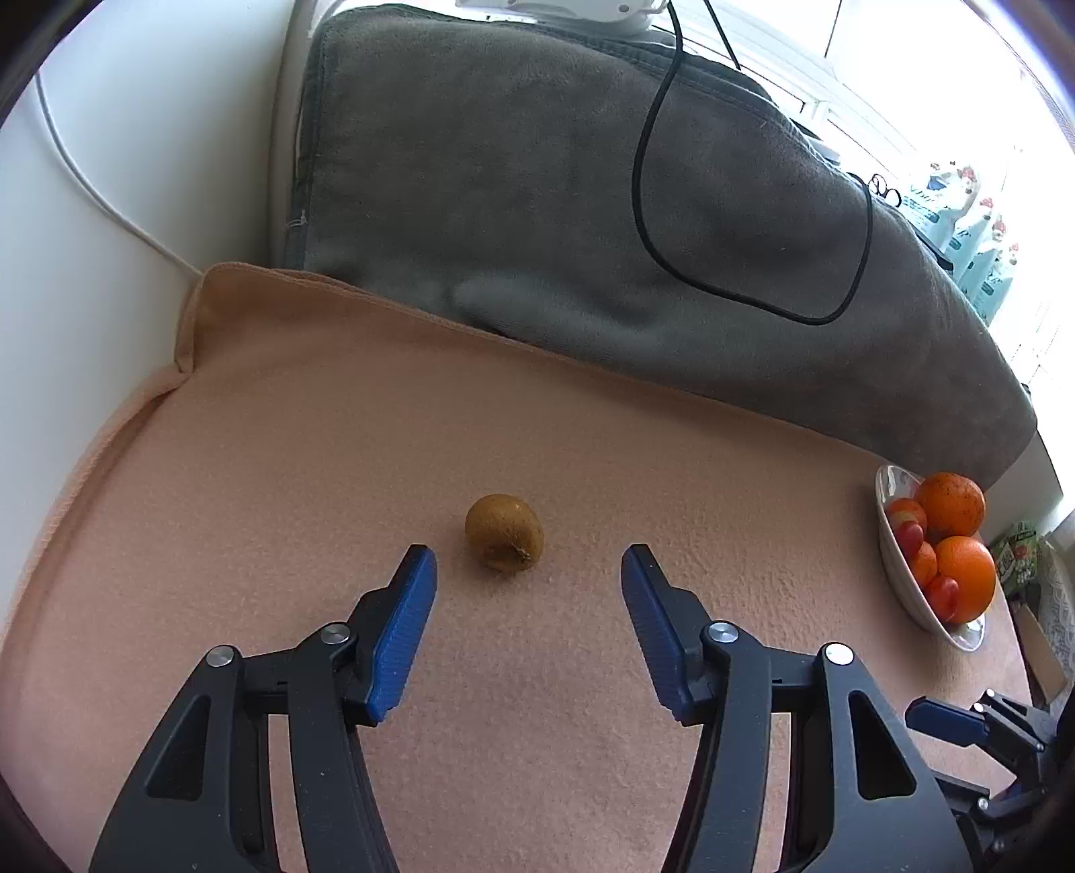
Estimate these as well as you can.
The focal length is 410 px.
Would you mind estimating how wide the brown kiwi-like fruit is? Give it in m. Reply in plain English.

The breadth of the brown kiwi-like fruit is about 0.03 m.

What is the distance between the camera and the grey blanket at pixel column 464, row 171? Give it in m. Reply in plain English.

Along the camera's viewing axis, the grey blanket is 0.18 m out.

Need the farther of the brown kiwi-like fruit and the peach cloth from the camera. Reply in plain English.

Of the brown kiwi-like fruit and the peach cloth, the one farther from the camera is the peach cloth.

